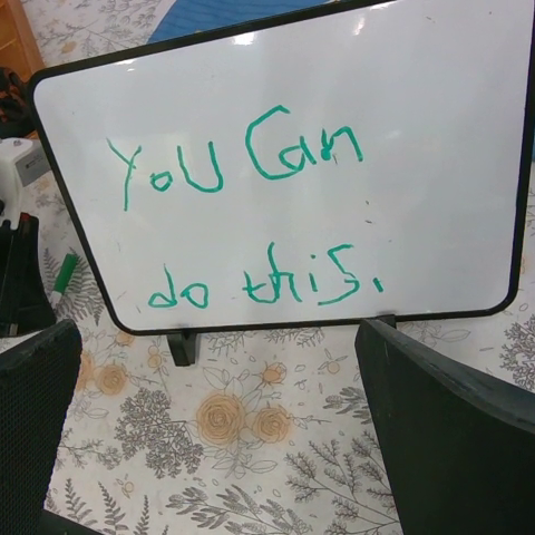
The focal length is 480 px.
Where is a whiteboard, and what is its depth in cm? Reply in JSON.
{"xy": [415, 134], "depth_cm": 27.6}
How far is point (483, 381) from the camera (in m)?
0.10
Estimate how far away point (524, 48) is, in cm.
24.4
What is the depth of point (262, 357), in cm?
39.2
